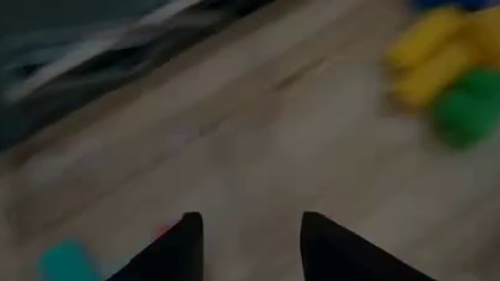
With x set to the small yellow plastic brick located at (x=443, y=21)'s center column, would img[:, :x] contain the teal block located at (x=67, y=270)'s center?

yes

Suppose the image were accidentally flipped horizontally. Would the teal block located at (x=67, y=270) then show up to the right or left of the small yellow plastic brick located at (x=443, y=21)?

right

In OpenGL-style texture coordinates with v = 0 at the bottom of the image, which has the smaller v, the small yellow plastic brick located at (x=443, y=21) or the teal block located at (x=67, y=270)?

the teal block

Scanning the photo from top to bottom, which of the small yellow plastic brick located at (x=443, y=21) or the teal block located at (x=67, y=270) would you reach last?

the teal block

